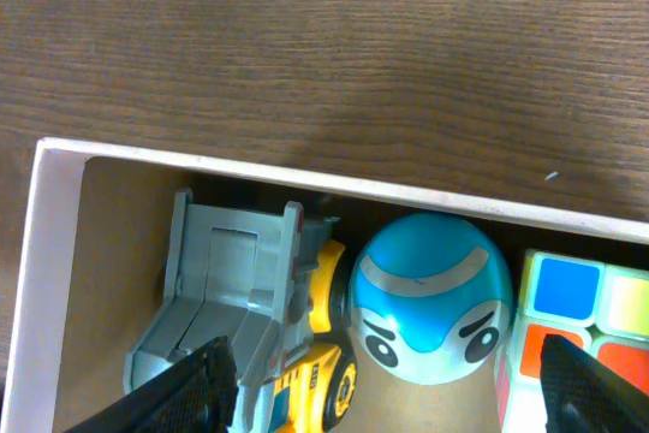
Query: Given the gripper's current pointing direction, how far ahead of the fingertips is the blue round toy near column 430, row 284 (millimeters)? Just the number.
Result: 29
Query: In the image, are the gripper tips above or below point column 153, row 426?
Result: above
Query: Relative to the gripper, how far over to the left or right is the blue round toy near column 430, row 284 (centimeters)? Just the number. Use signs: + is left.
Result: -1.6
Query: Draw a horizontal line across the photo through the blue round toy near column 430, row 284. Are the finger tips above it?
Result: no
